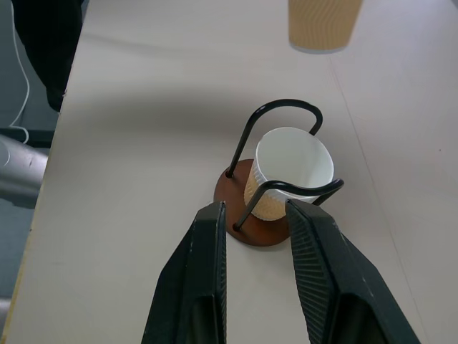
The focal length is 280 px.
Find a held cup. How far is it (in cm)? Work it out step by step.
Location: (323, 26)
Edges: (288, 26), (354, 26)
Apparent size = 354 - 288 = 66 px
Physical size: about 5.6 cm
Depth = focal length * physical size / apparent size = 280 * 5.6 / 66 = 23.8 cm
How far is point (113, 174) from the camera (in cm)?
31.0
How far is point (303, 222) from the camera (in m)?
0.080
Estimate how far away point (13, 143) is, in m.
0.435
